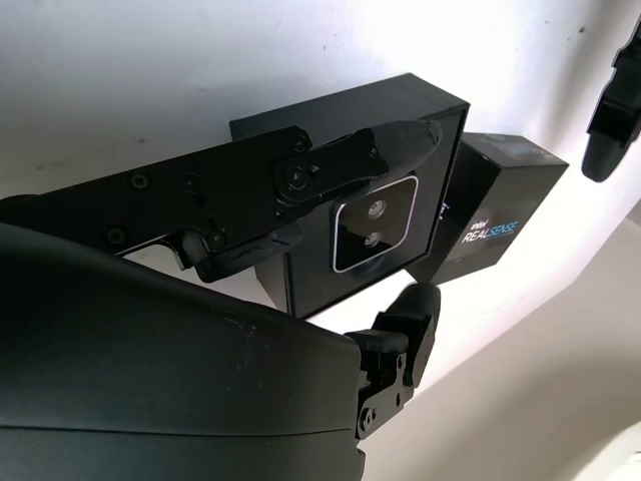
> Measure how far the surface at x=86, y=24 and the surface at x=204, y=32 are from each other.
0.032 m
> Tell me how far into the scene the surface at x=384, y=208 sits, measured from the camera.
0.165 m
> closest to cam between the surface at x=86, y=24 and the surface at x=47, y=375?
The surface at x=47, y=375
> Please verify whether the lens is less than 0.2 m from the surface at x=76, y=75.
Yes
